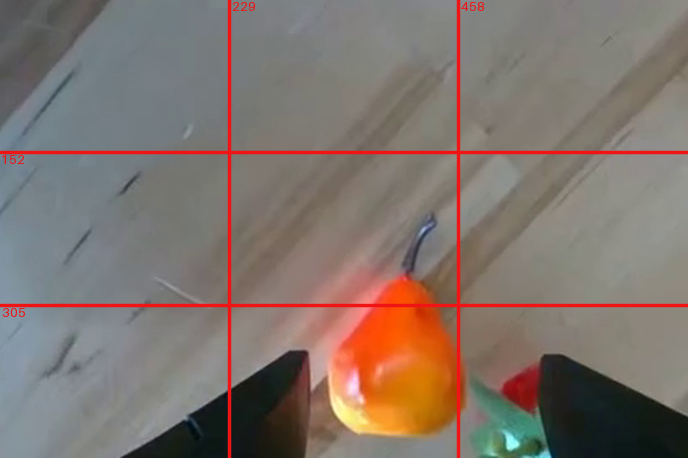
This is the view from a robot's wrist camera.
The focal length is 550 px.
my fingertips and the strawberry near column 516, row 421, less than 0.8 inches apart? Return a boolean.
false
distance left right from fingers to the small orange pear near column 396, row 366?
left by 0.2 inches
